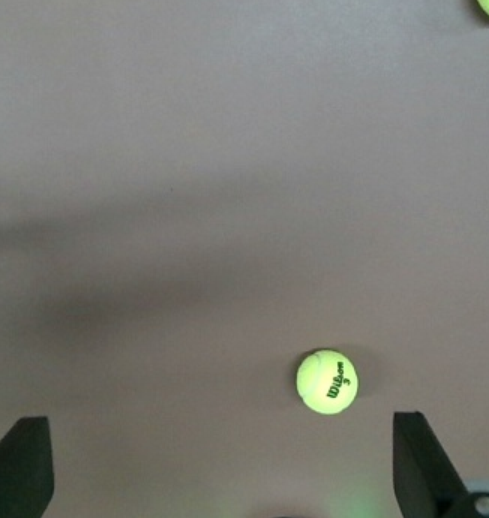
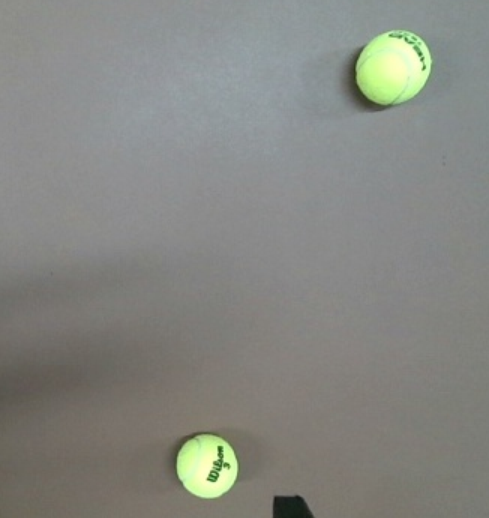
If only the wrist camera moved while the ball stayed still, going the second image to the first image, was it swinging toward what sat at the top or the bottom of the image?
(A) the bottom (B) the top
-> (A)
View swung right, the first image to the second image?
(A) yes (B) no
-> (A)
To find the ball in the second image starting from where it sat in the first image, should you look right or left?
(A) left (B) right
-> (A)
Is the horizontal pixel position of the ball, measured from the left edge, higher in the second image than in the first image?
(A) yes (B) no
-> (B)
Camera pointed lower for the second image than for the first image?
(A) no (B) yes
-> (A)
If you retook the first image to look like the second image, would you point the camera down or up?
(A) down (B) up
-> (B)
